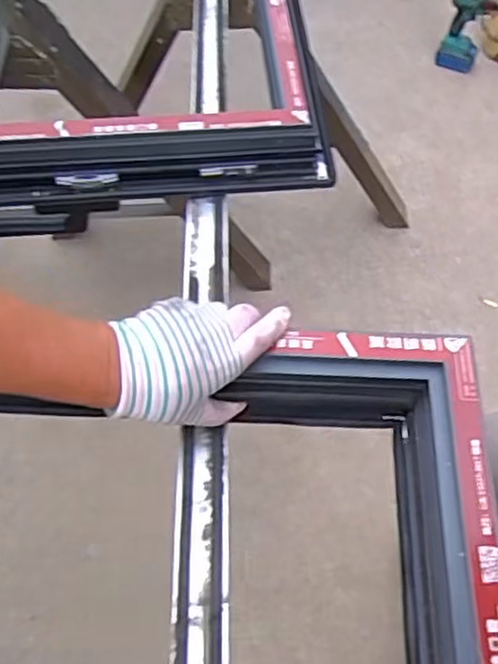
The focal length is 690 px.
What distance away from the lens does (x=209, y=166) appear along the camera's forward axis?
2.498ft

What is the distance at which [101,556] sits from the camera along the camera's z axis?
132.3 cm

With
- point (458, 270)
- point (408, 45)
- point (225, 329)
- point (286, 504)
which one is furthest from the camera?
point (408, 45)

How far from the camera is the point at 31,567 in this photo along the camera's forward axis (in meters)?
1.307

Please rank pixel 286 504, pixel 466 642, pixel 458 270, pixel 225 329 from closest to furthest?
pixel 466 642, pixel 225 329, pixel 286 504, pixel 458 270

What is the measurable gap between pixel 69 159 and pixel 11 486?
0.847 m

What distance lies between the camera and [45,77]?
1.080 meters

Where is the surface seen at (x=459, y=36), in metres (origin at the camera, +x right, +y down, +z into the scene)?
(0.615, -0.862, 1.956)

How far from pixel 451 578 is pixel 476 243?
1.309 meters

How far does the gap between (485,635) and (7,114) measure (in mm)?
1621

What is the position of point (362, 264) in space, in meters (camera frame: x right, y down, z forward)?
(0.271, -0.161, 1.626)

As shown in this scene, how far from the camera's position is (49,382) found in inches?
20.25

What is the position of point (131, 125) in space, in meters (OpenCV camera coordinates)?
(-0.124, -0.221, 0.732)

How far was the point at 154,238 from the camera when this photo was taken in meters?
1.637

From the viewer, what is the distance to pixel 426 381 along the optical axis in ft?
1.980

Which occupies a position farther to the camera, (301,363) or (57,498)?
(57,498)

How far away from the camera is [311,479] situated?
54.61 inches

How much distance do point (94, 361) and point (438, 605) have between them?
31.8cm

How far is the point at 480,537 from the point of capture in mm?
522

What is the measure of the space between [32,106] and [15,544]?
3.404 ft

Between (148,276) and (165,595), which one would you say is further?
(148,276)

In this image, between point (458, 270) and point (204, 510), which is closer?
point (204, 510)

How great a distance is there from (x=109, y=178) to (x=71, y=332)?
0.298 m
